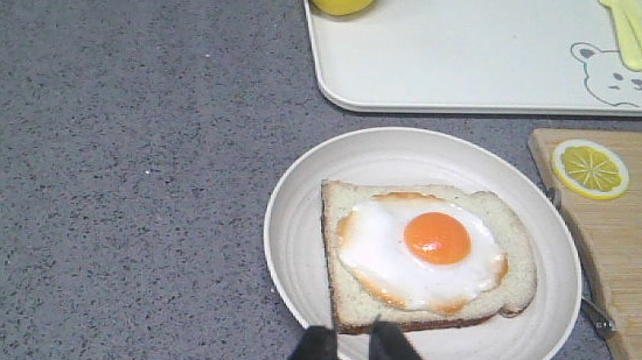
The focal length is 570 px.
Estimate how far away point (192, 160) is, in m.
0.396
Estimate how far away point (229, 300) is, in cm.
33.5
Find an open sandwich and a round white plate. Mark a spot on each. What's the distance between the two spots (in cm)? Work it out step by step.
Open sandwich: pixel (426, 254), depth ≈ 34.5 cm
Round white plate: pixel (298, 219), depth ≈ 36.9 cm
Offset across the image ≈ 8.3 cm
Depth offset = 36.9 - 34.5 = 2.4 cm
Total distance = √(offset across the image² + depth offset²) = √(8.3² + 2.4²) = 8.6 cm
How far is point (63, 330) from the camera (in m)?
0.308
